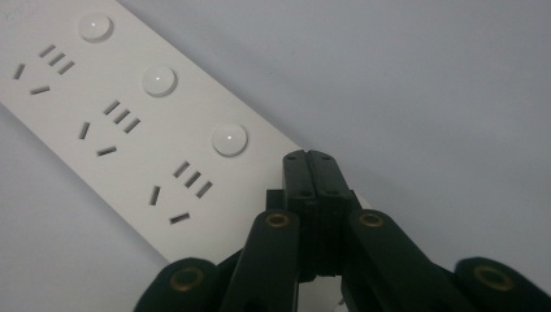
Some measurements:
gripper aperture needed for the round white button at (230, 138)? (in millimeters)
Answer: About 14 mm, judging by the image.
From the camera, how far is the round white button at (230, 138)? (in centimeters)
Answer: Maybe 11.6 cm.
